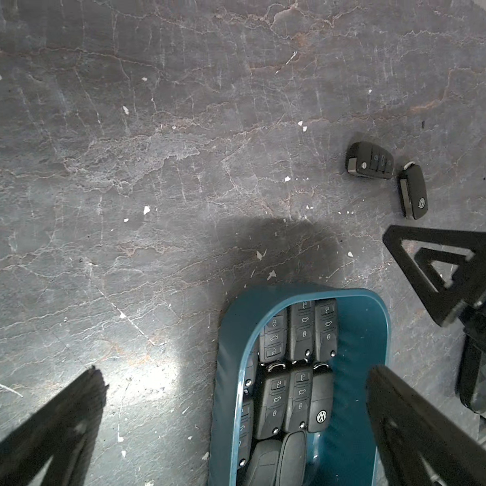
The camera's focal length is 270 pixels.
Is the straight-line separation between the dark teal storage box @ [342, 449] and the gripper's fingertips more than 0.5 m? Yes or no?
No
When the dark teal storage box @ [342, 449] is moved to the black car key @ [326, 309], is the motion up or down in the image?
Up
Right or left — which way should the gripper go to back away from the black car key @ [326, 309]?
Left
